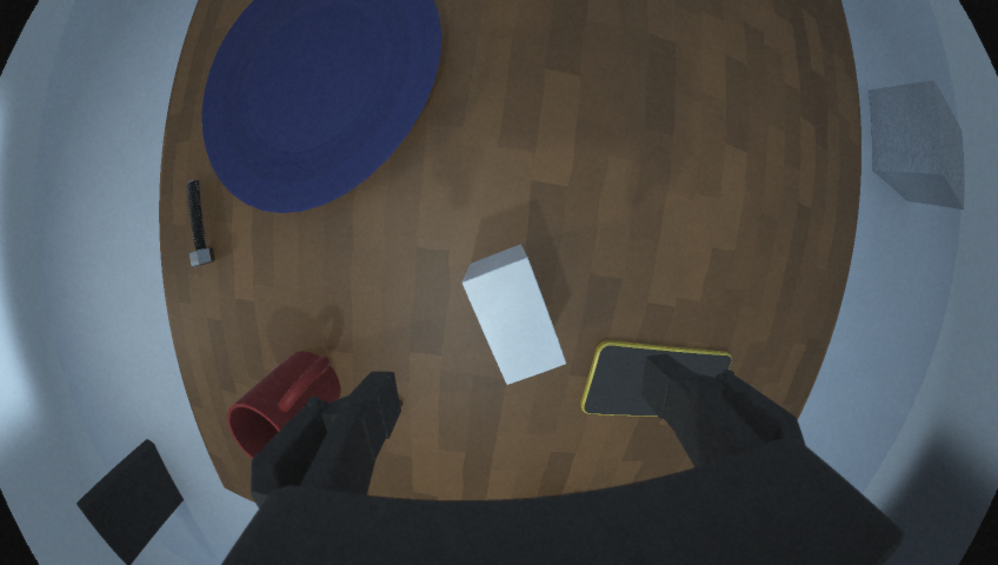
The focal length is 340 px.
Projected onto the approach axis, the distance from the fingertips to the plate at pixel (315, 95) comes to 13cm.
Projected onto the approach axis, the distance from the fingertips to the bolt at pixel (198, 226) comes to 13cm.
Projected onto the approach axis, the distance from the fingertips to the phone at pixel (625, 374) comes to 13cm.
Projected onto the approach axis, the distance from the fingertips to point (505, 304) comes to 8cm.
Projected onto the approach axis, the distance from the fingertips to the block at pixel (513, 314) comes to 8cm.
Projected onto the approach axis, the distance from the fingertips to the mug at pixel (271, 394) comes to 7cm.
